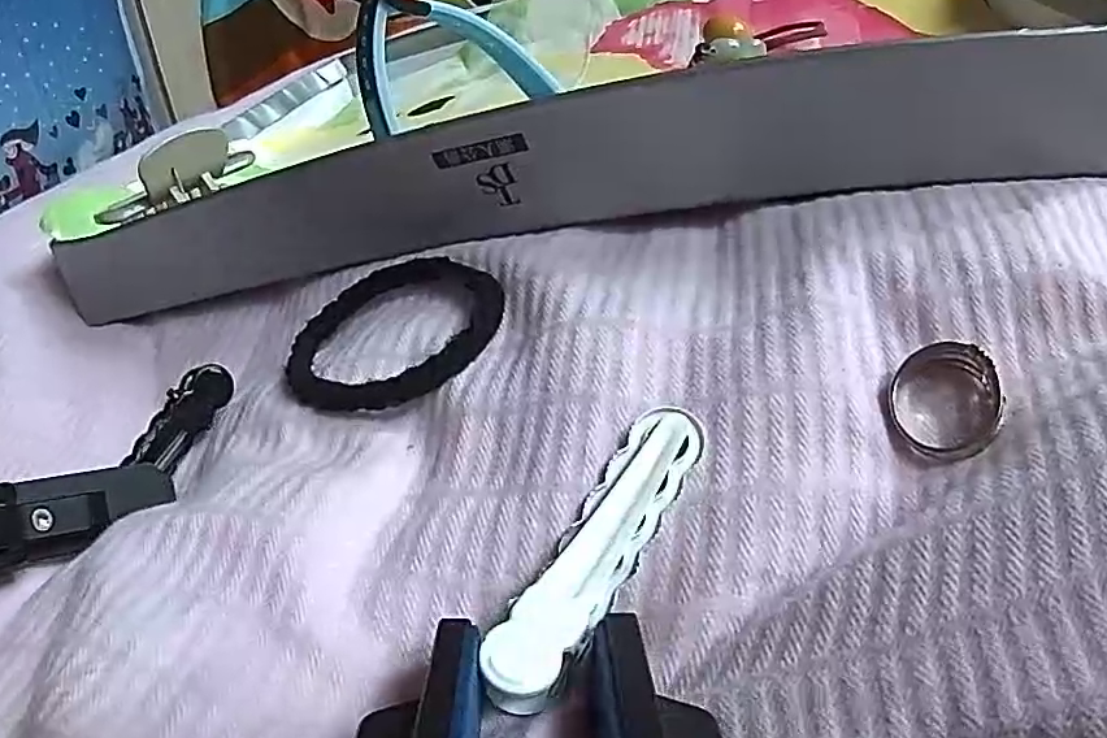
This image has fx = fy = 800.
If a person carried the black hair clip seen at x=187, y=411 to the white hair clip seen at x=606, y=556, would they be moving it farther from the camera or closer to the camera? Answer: Closer.
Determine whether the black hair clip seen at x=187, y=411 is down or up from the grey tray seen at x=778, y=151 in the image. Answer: Down.
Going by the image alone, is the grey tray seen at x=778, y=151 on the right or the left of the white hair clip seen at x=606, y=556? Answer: Right.
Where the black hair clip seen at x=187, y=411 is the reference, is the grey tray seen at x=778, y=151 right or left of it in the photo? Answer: Right.
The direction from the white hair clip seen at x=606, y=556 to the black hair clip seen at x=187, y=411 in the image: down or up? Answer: Up.
